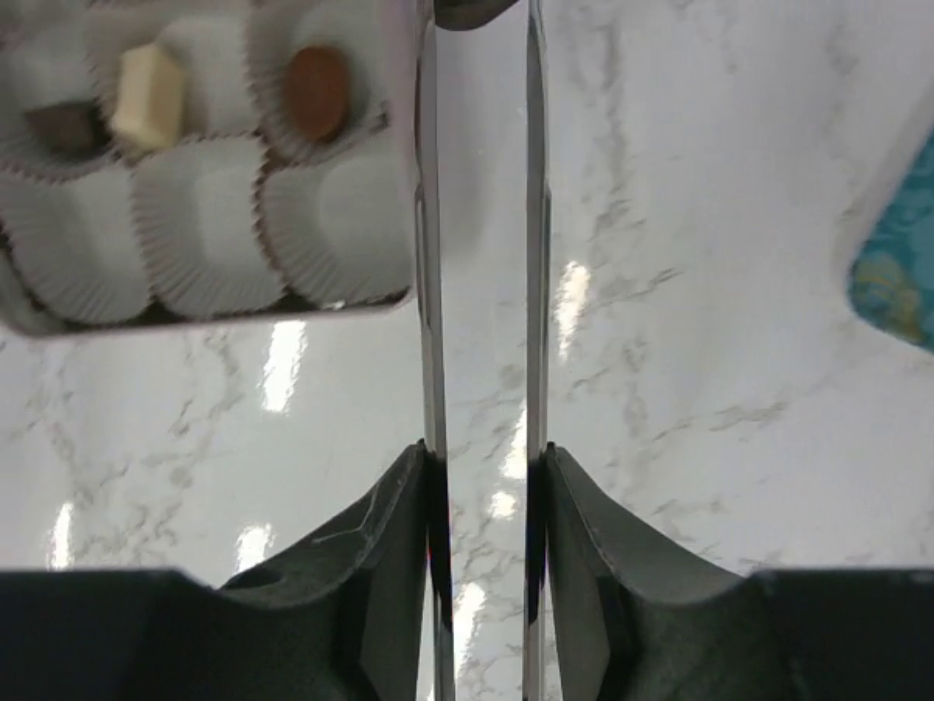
the teal flowered tray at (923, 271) lateral side relative to the gripper: right
fingertip distance (the oval brown chocolate): 7 inches
forward gap from the gripper tips along the gripper's pointing direction to the teal flowered tray: 5 inches
